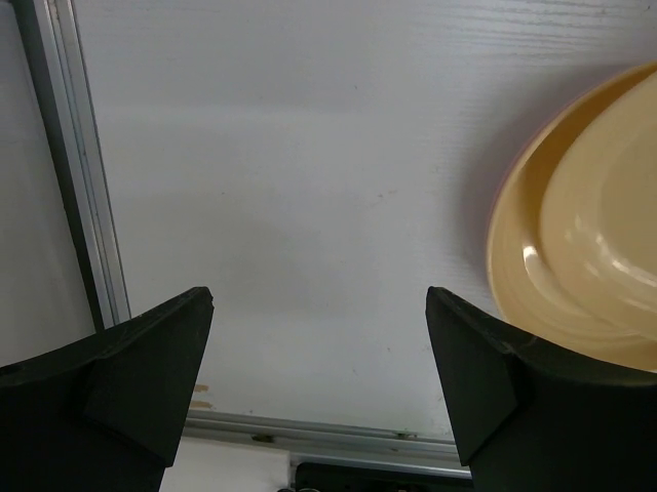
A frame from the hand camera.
The yellow plate located at (530, 299): still ahead of the fingertips after they advance 10 cm in the direction they face? Return a boolean.

false

Measure the sideways offset of the yellow plate located at (530, 299) from the jaws. Measure in centimeters.

Taken left-right from the claw, the yellow plate located at (530, 299) is located 13.6 cm to the right.

